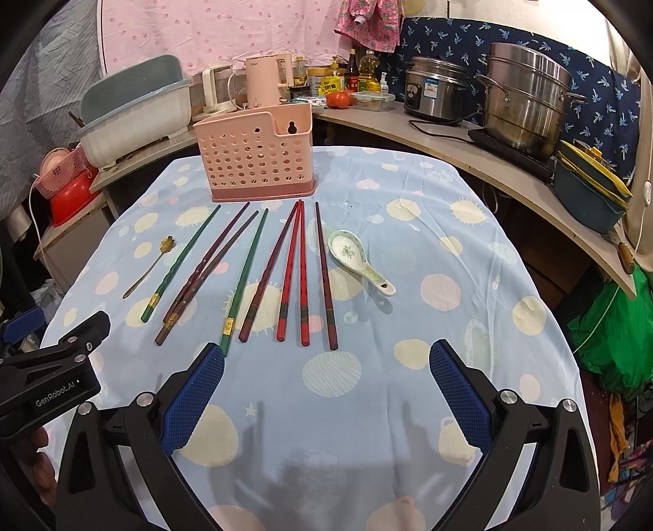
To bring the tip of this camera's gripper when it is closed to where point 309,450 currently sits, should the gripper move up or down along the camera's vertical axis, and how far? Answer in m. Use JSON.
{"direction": "down", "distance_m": 0.093}

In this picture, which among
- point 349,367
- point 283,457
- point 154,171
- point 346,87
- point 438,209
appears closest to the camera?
point 283,457

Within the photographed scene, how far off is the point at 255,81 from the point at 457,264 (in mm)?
980

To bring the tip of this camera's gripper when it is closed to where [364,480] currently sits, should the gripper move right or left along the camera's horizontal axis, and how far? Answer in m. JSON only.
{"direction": "right", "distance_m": 0.024}

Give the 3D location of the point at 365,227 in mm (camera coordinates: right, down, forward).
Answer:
(49, -64, 334)

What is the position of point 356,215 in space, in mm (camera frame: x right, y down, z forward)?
(40, -85, 354)

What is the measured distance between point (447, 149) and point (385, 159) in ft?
0.711

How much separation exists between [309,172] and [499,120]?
0.593 meters

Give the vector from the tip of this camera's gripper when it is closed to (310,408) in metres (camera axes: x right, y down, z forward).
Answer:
(-0.015, 0.068, 0.050)

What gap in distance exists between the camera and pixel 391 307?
247 mm

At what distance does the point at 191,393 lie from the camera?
0.249 ft

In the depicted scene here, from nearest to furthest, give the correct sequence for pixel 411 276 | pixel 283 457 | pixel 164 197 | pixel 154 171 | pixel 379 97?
1. pixel 283 457
2. pixel 411 276
3. pixel 164 197
4. pixel 154 171
5. pixel 379 97

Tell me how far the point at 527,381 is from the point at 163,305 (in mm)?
396

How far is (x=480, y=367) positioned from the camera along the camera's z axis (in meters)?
0.190

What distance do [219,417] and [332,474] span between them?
9.9 cm

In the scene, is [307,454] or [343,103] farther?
[343,103]

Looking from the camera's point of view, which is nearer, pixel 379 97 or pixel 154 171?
pixel 154 171

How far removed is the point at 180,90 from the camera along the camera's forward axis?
523 mm

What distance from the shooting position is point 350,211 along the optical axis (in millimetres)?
362

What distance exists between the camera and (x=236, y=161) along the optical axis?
1.165 ft

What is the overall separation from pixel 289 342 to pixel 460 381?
166 millimetres

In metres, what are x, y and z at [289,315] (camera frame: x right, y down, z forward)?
(-0.038, 0.039, 0.244)

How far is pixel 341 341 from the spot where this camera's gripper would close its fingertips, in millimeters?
96

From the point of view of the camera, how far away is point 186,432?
6.6cm

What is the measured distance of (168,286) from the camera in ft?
0.889

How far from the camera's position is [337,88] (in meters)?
0.890
